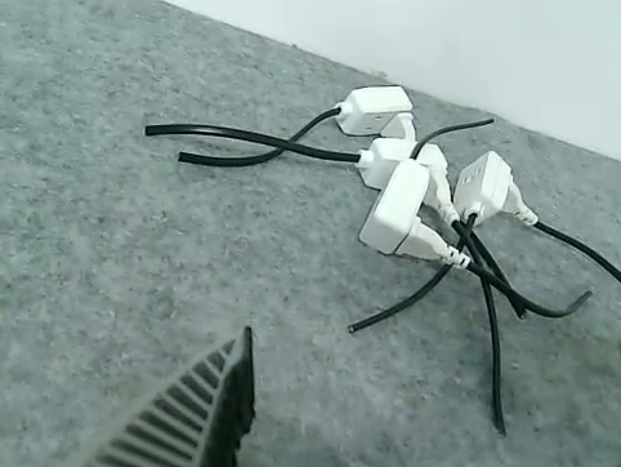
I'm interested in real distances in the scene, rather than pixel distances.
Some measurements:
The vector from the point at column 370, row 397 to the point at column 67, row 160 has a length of 17.5 cm.
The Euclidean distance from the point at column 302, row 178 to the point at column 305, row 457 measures 16.7 cm.
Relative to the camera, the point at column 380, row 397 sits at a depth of 25.3 cm.
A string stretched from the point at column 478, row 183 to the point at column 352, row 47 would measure 16.7 cm.
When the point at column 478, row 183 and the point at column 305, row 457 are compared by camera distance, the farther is the point at column 478, row 183.
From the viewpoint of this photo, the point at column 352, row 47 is 45.9 cm away.
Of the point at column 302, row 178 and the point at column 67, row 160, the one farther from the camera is the point at column 302, row 178.
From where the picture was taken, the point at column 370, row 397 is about 25.1 cm away.
